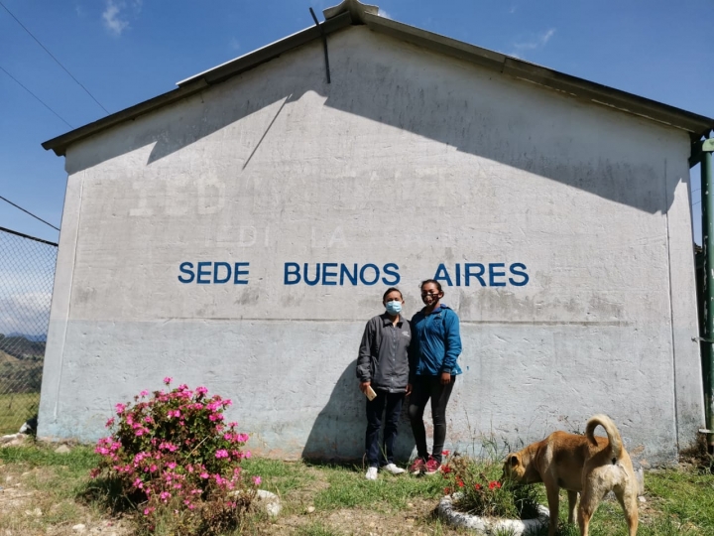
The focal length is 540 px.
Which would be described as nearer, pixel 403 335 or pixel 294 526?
pixel 294 526

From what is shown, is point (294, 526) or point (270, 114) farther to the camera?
point (270, 114)

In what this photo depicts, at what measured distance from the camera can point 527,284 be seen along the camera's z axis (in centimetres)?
571

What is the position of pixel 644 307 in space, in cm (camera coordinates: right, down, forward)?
(293, 40, 546)

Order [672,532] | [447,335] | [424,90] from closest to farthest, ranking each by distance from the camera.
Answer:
[672,532] < [447,335] < [424,90]

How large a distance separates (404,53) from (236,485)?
5.03m

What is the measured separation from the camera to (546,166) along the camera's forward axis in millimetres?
5852

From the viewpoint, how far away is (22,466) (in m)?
5.49

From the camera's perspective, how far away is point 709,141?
546 cm

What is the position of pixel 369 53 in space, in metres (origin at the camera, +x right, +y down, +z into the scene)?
(0.15, -2.60, 6.49)

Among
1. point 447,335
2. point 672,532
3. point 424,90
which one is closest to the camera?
point 672,532

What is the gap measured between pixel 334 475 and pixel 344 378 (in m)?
1.06

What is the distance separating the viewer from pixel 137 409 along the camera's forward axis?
4.50 meters

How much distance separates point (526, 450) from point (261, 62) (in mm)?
5334

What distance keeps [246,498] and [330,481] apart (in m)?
1.31

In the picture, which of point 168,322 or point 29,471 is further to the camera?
point 168,322

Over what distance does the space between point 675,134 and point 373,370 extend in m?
4.00

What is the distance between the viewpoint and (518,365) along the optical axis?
5.58 m

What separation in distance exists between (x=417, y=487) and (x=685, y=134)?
14.7ft

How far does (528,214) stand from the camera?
19.1ft

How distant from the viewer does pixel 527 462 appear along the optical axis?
12.6 ft

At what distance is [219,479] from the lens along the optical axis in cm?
403

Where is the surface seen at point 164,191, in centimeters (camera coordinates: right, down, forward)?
(-240, -96, 666)
